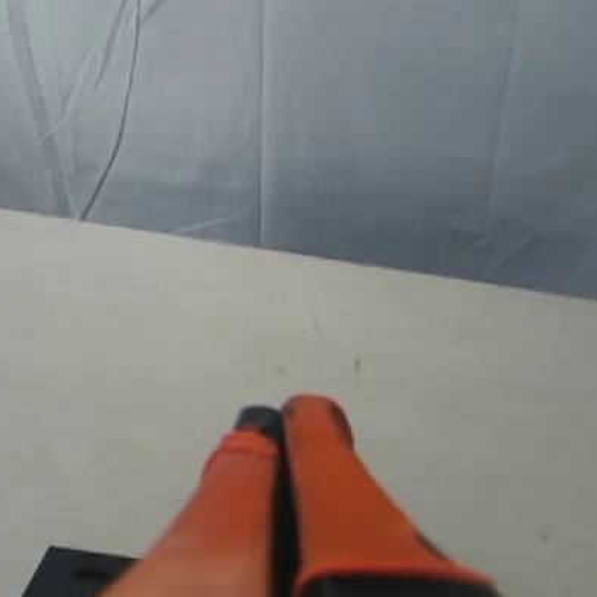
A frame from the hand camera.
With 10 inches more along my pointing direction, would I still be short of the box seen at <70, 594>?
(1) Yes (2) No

(2)

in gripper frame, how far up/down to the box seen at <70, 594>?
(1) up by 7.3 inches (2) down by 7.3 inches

(2)

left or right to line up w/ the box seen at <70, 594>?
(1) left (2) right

(1)

